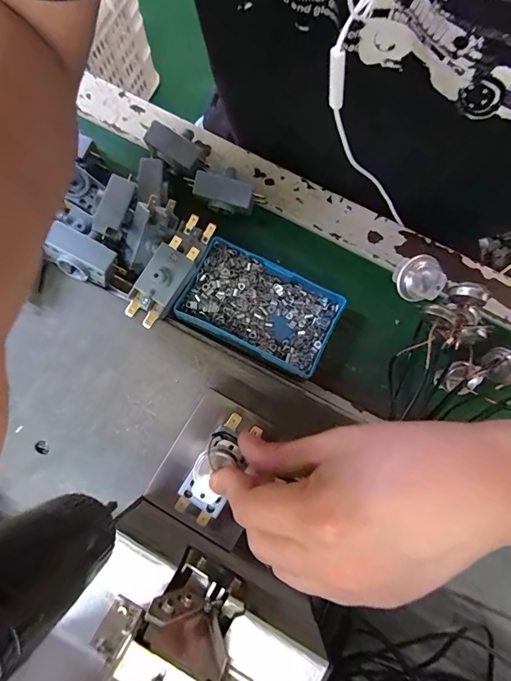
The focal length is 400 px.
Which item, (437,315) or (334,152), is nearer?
(437,315)

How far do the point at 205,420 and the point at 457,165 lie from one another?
0.872 feet

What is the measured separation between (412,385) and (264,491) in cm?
17.4

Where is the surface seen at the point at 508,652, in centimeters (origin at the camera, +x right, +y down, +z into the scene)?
(16.2, 20.1, 25.3)

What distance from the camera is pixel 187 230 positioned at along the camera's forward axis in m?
0.319

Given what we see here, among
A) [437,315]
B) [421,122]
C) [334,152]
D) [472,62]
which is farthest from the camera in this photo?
[334,152]

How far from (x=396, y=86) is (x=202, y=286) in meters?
0.209

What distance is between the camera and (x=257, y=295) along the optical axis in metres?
0.320

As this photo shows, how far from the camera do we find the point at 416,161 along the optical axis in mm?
325

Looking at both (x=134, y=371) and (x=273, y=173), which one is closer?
(x=134, y=371)

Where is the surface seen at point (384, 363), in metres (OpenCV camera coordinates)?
(0.103, 0.018, 0.320)

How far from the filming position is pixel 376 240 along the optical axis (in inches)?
13.23

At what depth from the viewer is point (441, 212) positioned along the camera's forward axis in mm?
330

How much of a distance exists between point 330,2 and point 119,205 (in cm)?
18.2

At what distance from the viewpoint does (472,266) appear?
0.333 metres

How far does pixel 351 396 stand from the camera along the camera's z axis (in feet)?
1.049

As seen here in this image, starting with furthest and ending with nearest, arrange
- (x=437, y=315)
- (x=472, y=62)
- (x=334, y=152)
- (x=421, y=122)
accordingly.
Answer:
(x=334, y=152), (x=421, y=122), (x=437, y=315), (x=472, y=62)

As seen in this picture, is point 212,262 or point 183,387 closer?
point 183,387

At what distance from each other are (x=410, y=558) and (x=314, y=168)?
30.4 centimetres

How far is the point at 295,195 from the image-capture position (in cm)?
34.3

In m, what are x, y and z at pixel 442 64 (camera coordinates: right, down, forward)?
(0.102, -0.152, 0.226)

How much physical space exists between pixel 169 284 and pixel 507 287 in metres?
0.273

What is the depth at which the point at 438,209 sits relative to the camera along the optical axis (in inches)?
13.00
